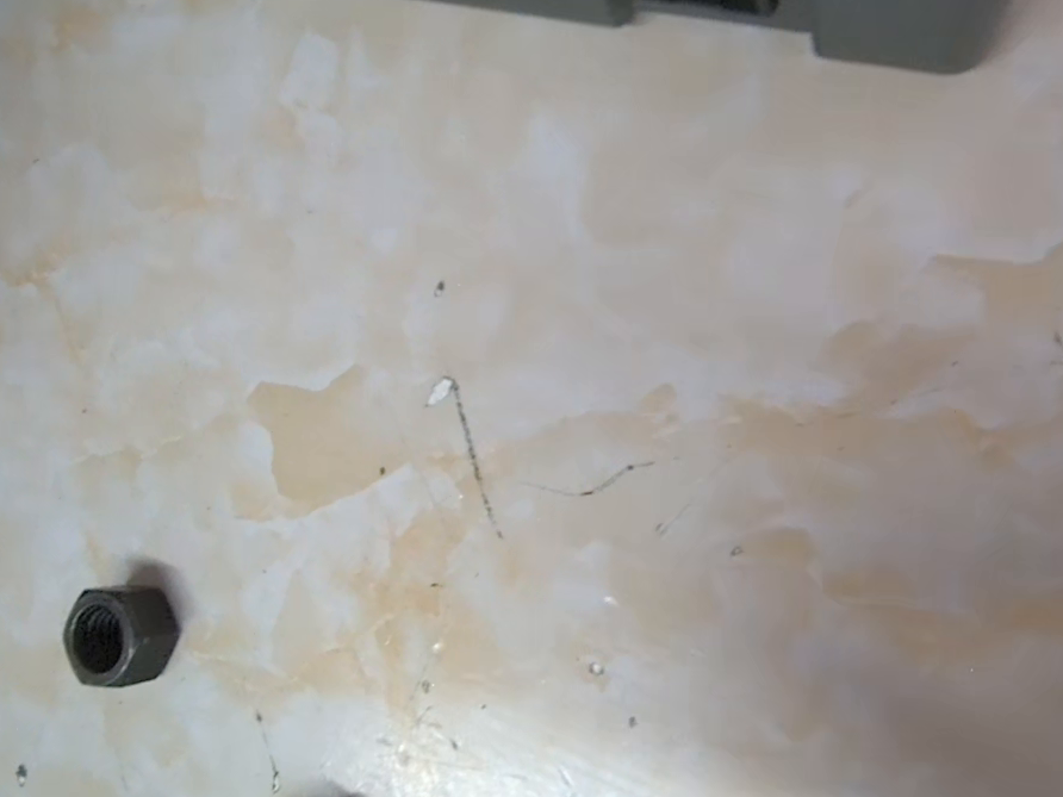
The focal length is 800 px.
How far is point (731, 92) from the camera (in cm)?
16.0
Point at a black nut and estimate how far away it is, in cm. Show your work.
Position in the image: (117, 624)
Edges: (63, 636), (178, 636)
Apparent span = 178 − 63 = 115 px
True span ≈ 2.6 cm
Distance from the camera = focal length × true span ÷ apparent span = 800 × 2.6 ÷ 115 = 18.1 cm
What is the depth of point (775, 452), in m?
0.156
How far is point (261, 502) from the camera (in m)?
0.185
